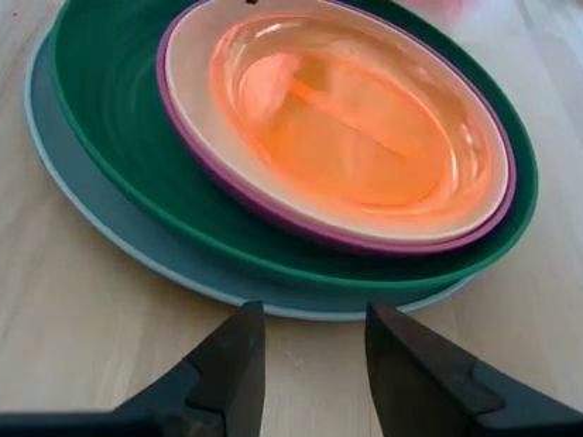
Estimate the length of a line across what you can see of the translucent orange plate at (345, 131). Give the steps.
Actual size ≈ 16.9 cm
Opposite edges: (166, 45), (503, 198)
Apparent size = sqrt((503 - 166)^2 + (198 - 45)^2) = 370 px
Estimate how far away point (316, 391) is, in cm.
17.7
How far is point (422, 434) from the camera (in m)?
0.075
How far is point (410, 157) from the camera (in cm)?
23.2
